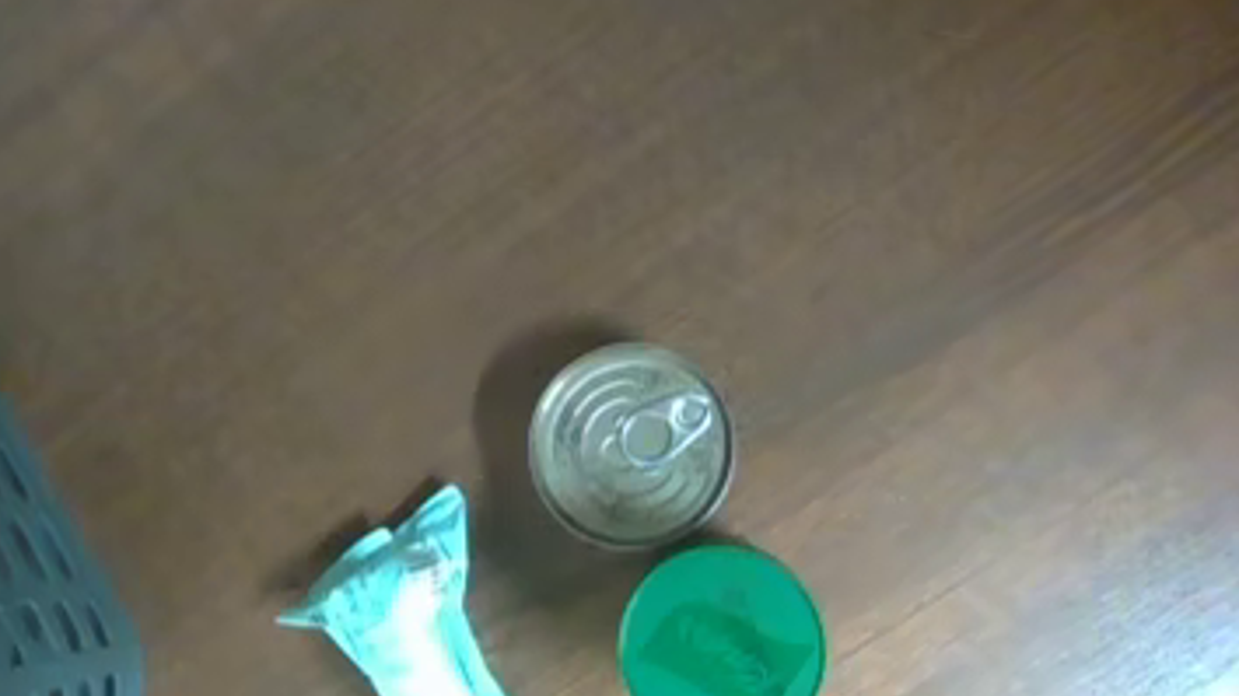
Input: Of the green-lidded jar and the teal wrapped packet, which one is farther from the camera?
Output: The teal wrapped packet.
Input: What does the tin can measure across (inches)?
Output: 2.9 inches.
